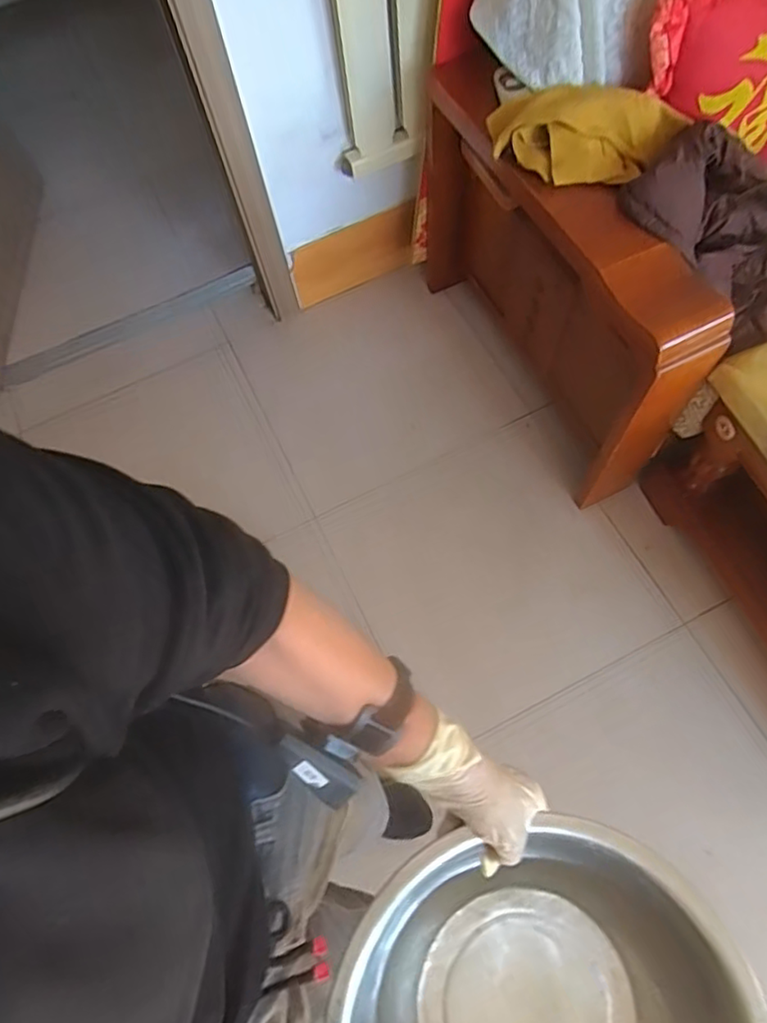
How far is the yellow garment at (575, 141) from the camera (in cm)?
101.1
